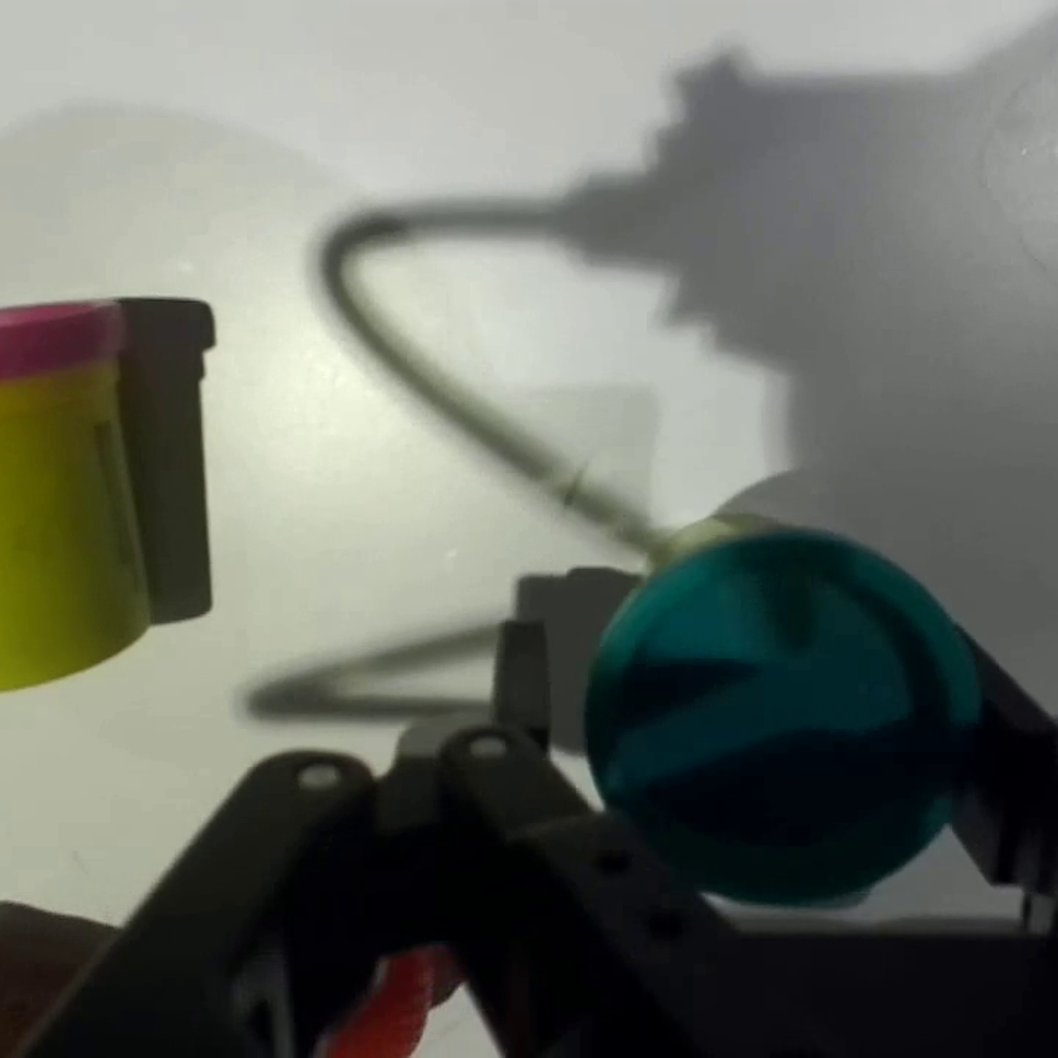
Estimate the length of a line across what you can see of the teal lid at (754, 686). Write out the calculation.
Real size ≈ 5.2 cm
Opposite edges: (647, 579), (920, 851)
Apparent size = √((920 - 647)² + (851 - 579)²) = 385 px
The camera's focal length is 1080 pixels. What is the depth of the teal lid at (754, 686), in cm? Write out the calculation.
Distance from the camera = focal length × real size / apparent size = 1080 × 5.2 / 385 = 14.6 cm
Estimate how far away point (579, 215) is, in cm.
18.1
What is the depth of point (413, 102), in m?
0.179
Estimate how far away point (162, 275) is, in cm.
18.8
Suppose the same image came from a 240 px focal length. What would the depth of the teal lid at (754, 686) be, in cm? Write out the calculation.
Distance from the camera = focal length × real size / apparent size = 240 × 5.2 / 385 = 3.2 cm
